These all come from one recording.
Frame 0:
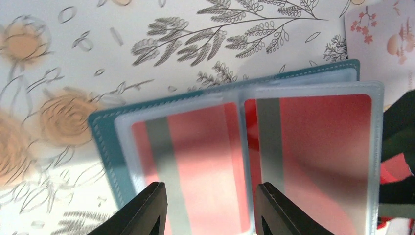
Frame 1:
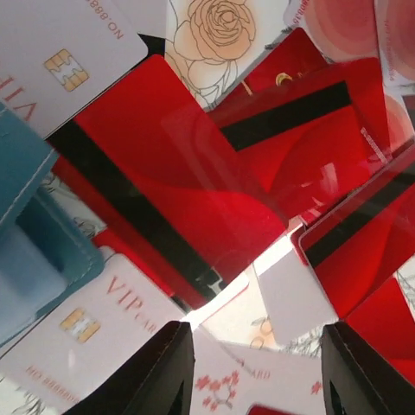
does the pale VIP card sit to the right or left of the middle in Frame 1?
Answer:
Left
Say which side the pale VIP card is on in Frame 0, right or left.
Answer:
Right
